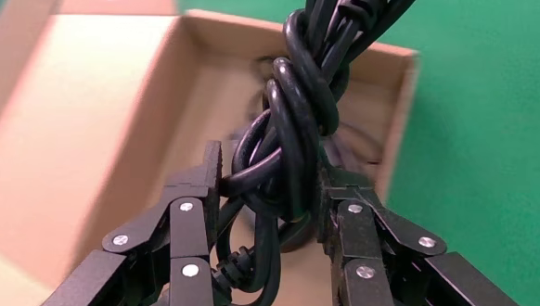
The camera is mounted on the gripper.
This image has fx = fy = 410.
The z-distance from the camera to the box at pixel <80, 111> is thirty-three centimetres.
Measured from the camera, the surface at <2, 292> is thirty-two centimetres away.
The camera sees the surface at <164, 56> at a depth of thirty-two centimetres.
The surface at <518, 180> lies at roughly twenty-eight centimetres from the camera.
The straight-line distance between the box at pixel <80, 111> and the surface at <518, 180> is thirty-three centimetres.
